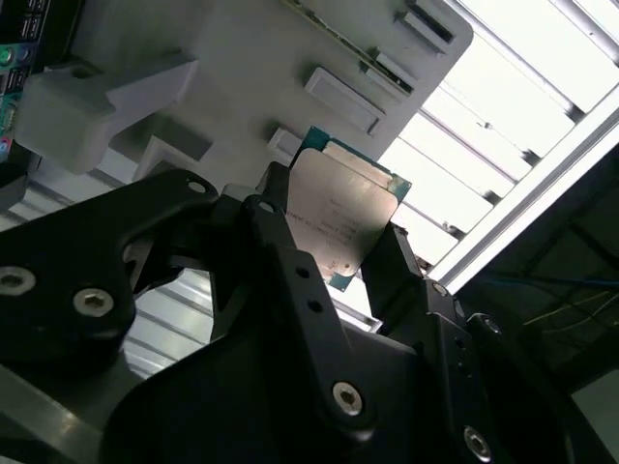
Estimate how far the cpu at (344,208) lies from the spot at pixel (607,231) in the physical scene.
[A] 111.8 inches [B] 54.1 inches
[B] 54.1 inches
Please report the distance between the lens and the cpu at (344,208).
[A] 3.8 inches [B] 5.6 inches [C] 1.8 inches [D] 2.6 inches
[B] 5.6 inches
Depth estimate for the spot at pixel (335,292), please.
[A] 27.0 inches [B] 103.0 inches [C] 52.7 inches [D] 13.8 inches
[D] 13.8 inches
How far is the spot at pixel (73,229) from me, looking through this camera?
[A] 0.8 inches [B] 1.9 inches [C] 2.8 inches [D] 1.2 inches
[C] 2.8 inches
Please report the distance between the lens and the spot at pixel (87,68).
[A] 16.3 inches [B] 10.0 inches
[B] 10.0 inches
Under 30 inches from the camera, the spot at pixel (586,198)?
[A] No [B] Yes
[A] No
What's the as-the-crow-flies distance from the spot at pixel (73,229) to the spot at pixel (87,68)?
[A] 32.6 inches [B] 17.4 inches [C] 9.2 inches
[C] 9.2 inches
